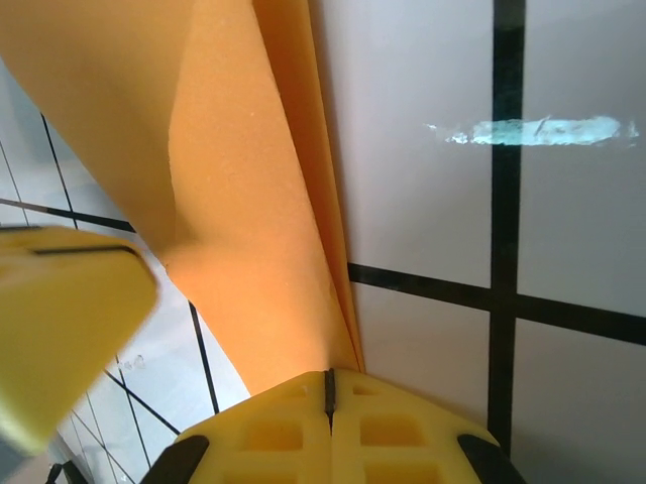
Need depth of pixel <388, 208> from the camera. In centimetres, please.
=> Approximately 7 centimetres.
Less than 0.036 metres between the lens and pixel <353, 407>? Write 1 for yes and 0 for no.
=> 0
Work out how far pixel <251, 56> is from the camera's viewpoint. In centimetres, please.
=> About 8 centimetres from the camera.
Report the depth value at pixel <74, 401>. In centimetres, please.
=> It's about 8 centimetres away.
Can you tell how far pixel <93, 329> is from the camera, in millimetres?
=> The camera is 84 millimetres from pixel <93, 329>.
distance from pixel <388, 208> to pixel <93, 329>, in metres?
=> My estimate is 0.07 metres.
